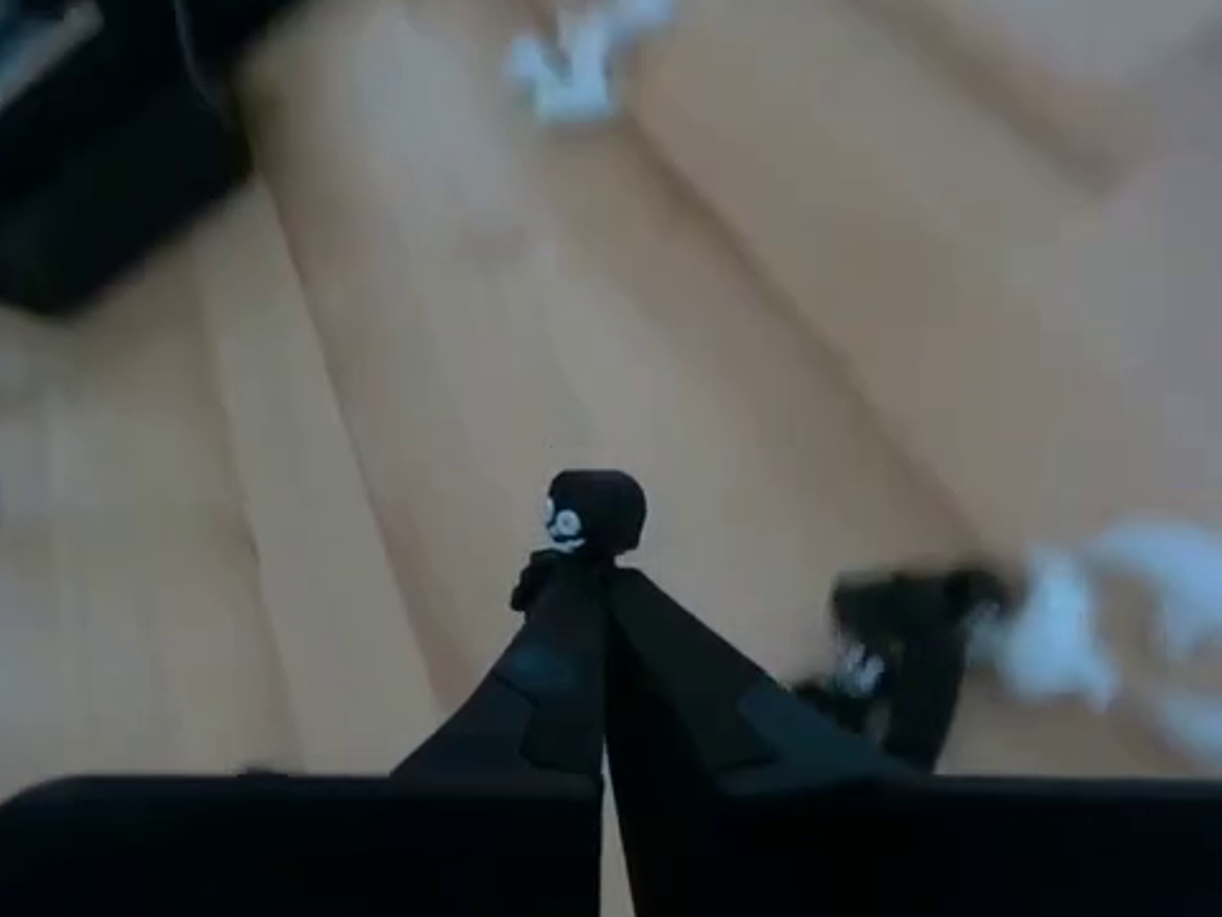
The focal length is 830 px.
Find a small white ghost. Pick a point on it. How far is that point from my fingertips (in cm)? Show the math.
Where the fingertips would meet: pixel (599, 605), depth ~ 10.9 cm
Small white ghost: pixel (1215, 574), depth ~ 15.4 cm
Ahead = object depth - fingertip depth = 15.4 - 10.9 = 4.5 cm
Right of the fingertips ~ 12.1 cm
Down from the fingertips ~ 0.2 cm
Distance = sqrt(ahead**2 + right**2 + down**2) = sqrt(4.5**2 + 12.1**2 + 0.2**2) = 12.9 cm
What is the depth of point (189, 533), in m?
0.294
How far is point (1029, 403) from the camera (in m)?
0.188
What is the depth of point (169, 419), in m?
0.326
